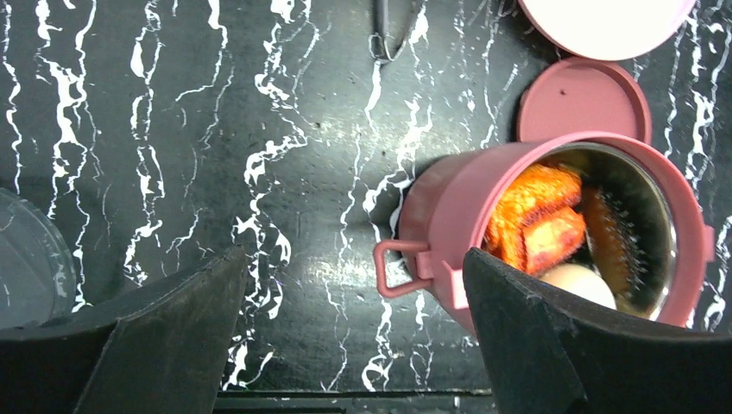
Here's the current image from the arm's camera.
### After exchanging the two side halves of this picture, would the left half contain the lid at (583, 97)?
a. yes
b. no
a. yes

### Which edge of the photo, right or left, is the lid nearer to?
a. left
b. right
b. right

